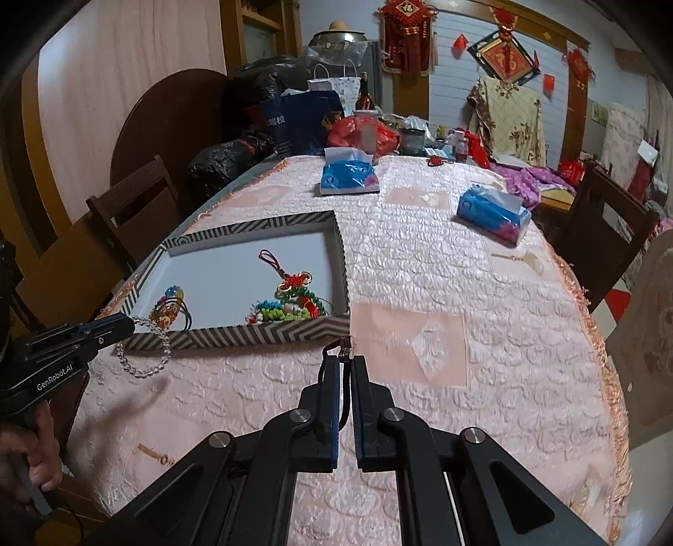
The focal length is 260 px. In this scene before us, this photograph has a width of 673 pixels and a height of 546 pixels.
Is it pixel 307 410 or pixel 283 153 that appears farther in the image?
pixel 283 153

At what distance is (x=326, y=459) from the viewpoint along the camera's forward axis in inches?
2.57

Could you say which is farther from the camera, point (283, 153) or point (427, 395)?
point (283, 153)

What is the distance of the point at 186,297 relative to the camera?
34.0cm

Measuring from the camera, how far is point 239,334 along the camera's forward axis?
0.260 meters

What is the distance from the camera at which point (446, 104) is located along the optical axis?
1987mm

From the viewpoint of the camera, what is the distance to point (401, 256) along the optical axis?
373mm

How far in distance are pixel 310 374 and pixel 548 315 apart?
316mm

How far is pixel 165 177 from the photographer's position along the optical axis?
2.555 ft

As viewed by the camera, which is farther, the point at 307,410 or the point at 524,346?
the point at 524,346

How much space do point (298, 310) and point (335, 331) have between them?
55 millimetres

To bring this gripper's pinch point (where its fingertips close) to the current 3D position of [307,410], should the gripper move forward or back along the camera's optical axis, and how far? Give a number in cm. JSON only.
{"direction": "back", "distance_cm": 4.9}

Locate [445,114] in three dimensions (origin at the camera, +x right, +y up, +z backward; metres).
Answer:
(1.140, 1.965, -2.072)

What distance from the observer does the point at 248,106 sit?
1.085m

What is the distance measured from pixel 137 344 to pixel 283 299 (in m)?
0.212

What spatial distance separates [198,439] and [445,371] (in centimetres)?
25.3

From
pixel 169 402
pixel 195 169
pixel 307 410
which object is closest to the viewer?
pixel 307 410

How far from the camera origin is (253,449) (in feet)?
0.217

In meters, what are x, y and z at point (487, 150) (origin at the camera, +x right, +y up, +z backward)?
(1.551, 1.543, -2.054)

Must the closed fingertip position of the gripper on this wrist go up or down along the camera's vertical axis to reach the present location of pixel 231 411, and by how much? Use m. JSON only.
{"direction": "down", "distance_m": 0.074}

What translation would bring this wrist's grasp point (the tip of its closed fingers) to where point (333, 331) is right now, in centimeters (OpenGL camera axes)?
(-0.6, 0.3, -13.9)

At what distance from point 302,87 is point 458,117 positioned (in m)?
1.975

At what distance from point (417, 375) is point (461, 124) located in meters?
2.984

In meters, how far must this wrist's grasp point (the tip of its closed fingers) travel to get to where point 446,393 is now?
0.146

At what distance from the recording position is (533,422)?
0.179 meters

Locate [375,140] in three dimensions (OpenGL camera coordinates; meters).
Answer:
(0.115, 0.486, -0.686)

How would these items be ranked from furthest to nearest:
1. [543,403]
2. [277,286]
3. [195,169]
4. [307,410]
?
[195,169] → [277,286] → [543,403] → [307,410]
